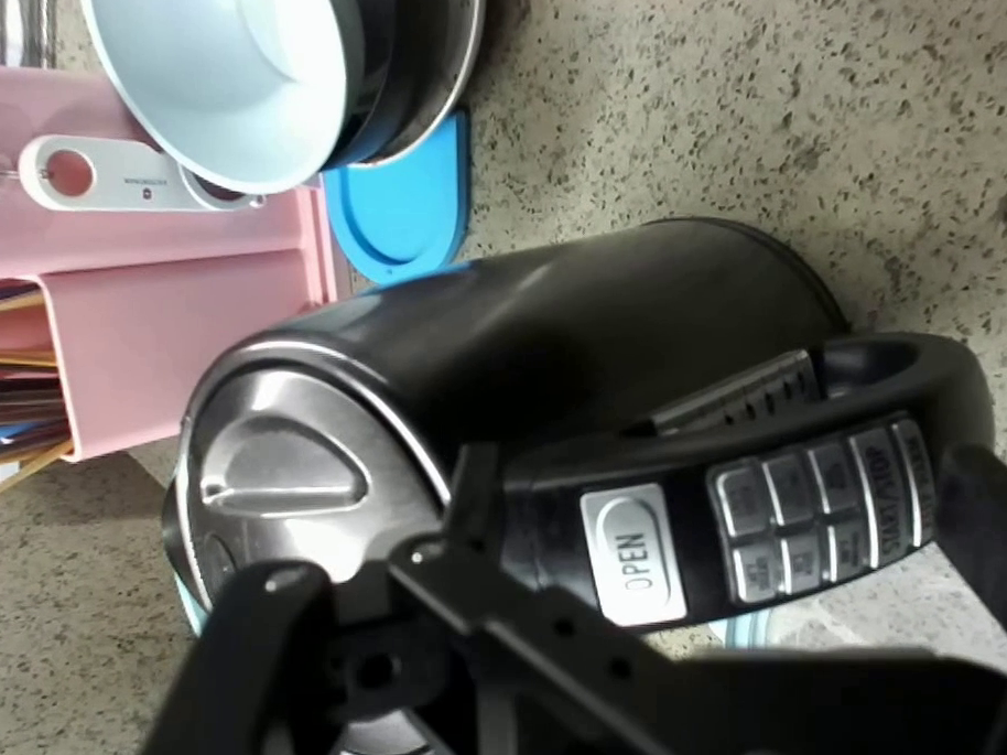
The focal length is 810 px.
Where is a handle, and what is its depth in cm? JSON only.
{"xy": [86, 174], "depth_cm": 39.4}
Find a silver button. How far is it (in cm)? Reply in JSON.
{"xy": [874, 453], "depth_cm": 17.9}
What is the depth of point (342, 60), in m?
0.356
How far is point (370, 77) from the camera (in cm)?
37.0
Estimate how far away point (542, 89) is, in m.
0.414
